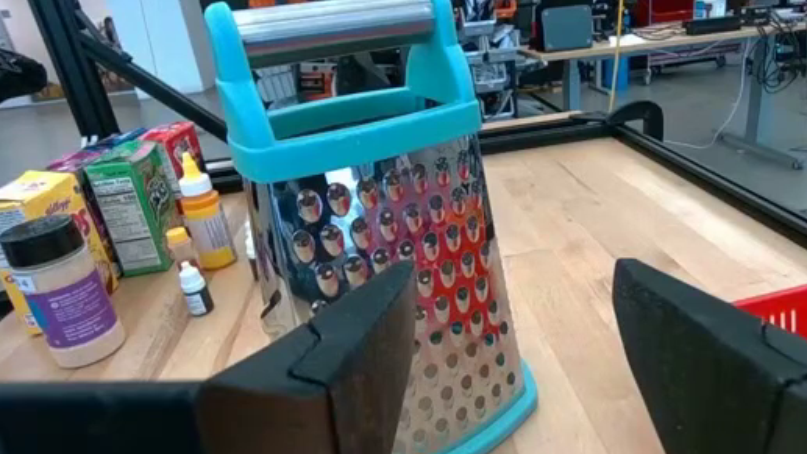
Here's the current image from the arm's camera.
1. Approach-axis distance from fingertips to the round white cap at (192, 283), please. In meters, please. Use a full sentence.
The round white cap at (192, 283) lies ahead of the gripper tips, along the gripper axis, by 0.276 m.
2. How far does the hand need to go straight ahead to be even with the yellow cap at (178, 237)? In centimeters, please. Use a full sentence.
The approach depth from the fingertips to the yellow cap at (178, 237) is about 30.6 cm.
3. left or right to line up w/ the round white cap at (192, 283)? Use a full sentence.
Measured against the claw, the round white cap at (192, 283) lies left.
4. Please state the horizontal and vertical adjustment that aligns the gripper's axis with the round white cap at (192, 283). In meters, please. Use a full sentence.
The alignment correction needed for the round white cap at (192, 283) in the gripper's frame is 0.242 m left and 0.167 m down.
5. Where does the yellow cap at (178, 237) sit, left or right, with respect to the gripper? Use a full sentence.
To bring the tool in line with the yellow cap at (178, 237), nudge it left.
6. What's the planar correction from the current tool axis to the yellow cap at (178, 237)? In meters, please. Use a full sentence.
To center the yellow cap at (178, 237) on the tool axis, the gripper moves 0.265 m left and 0.138 m down.
